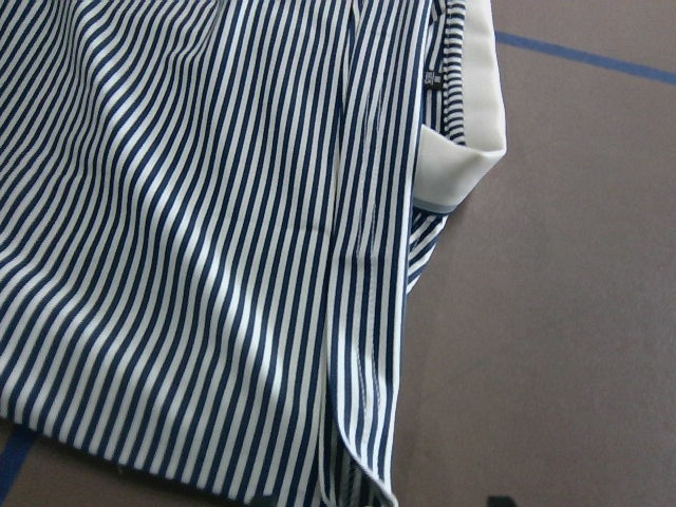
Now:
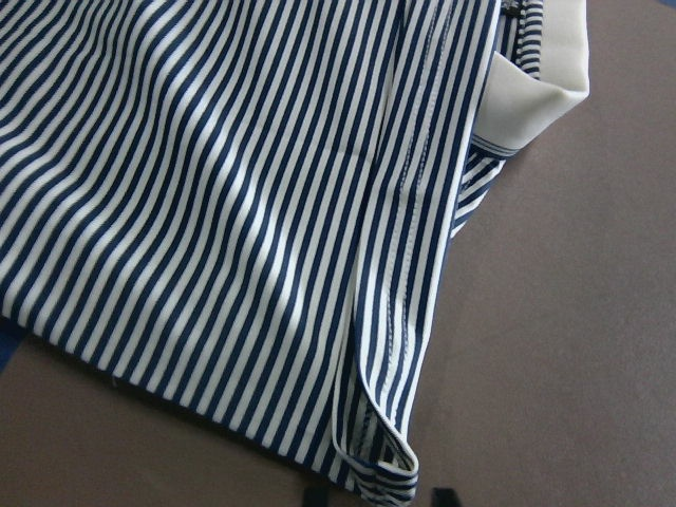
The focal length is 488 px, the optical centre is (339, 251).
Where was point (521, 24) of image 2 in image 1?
[444, 96]
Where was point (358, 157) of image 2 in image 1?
[318, 232]
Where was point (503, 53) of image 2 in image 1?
[433, 122]
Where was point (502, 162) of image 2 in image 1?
[444, 217]
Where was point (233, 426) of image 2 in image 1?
[232, 495]
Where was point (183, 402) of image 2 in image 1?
[183, 480]
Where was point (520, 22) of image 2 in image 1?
[443, 94]
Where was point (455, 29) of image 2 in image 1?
[386, 111]
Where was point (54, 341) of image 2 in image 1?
[63, 439]
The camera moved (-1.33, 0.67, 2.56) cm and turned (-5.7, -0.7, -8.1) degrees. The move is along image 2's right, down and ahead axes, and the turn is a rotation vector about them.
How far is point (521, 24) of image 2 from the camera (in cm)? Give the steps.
Same point in image 1: (444, 96)
Lens distortion: small
Corrected for the turn = (444, 96) rotated by (5.7, 0.7, 8.1) degrees = (479, 58)
Parallax in x = 479 − 521 = -42 px
Pixels from centre = 479 − 339 = 140 px
Depth = (focal length × move right − pixels from centre × move ahead) ÷ parallax = (488 × (-1.33) − 140 × 2.56) ÷ (-42) = (-649.04 − 358.4) ÷ (-42) = -1007.44 ÷ (-42) = 24.0 cm
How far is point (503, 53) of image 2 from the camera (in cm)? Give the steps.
Same point in image 1: (433, 122)
Lens distortion: small
Corrected for the turn = (433, 122) rotated by (5.7, 0.7, 8.1) degrees = (464, 84)
Parallax in x = 464 − 503 = -39 px
Pixels from centre = 464 − 339 = 125 px
Depth = (focal length × move right − pixels from centre × move ahead) ÷ parallax = (488 × (-1.33) − 125 × 2.56) ÷ (-39) = (-649.04 − 320) ÷ (-39) = -969.04 ÷ (-39) = 24.8 cm
